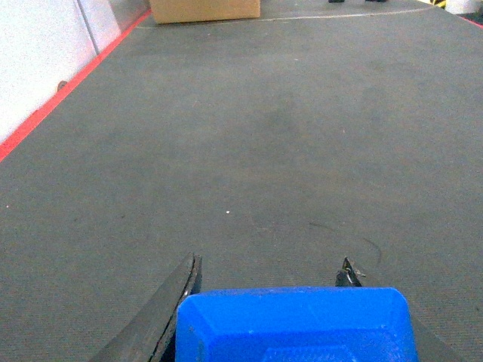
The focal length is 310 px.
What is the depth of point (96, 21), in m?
1.045
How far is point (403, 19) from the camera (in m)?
1.148
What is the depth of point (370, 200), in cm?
42.8
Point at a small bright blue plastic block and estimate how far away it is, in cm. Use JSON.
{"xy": [282, 324], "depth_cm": 5.8}
